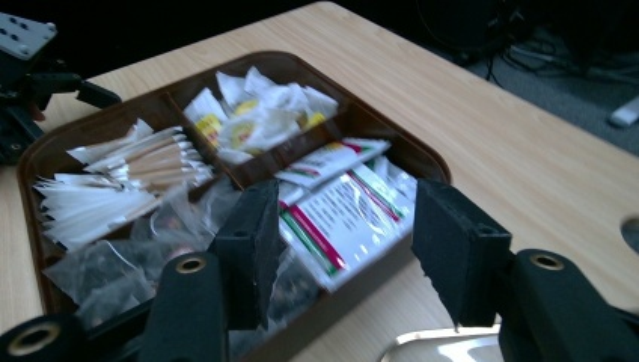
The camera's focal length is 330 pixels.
> What's the camera's distance to the point at x=608, y=30 (millimetres)?
1381
> Is the point at x=377, y=279 further back in the scene than the point at x=593, y=183?
No
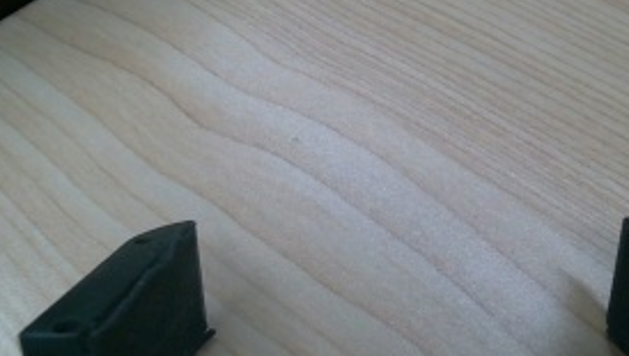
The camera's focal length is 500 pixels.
> What's the camera's distance to the point at x=384, y=338 (millimetres)?
97
> Is the point at x=620, y=214 further back in the scene than the point at x=203, y=125?
No
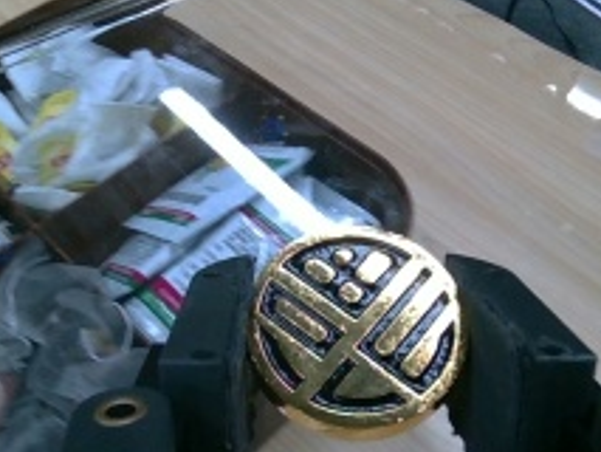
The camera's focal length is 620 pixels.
> What's the camera's distance to the point at x=534, y=340 (millimetres)?
73
> Is the point at x=159, y=176 further back in the scene than the point at x=43, y=360?
Yes
